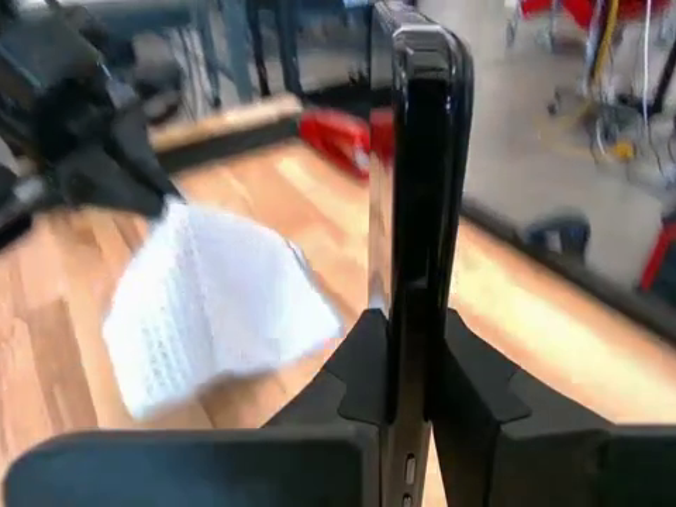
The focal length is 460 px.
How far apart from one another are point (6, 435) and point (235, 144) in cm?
55.0

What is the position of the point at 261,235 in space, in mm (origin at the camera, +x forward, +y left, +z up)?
(405, 67, 15)

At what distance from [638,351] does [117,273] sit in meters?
0.53

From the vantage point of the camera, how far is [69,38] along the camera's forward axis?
0.971 feet

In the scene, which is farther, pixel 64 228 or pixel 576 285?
pixel 64 228

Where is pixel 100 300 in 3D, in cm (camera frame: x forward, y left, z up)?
(48.1, 24.4, -4.9)

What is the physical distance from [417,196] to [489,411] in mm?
35

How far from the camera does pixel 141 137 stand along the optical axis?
1.173ft

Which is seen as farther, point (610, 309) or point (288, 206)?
point (288, 206)

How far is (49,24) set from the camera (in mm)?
290

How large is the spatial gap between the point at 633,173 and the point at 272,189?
2.66 metres

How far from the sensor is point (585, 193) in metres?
2.42

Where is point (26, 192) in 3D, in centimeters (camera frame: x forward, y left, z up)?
(31.7, 21.0, 4.1)

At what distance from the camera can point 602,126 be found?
10.029 ft

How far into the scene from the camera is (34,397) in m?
0.38

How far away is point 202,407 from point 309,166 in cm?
44.2

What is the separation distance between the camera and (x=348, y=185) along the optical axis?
0.67 meters

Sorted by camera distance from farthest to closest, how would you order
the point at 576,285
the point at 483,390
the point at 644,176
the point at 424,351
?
the point at 644,176 → the point at 576,285 → the point at 424,351 → the point at 483,390

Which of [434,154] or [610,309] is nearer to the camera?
[434,154]

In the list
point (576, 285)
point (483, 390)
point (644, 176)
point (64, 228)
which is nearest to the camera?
point (483, 390)

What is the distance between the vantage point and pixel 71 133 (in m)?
0.33

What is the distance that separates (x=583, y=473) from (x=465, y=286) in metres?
0.44

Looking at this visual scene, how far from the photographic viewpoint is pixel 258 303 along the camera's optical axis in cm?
39.9
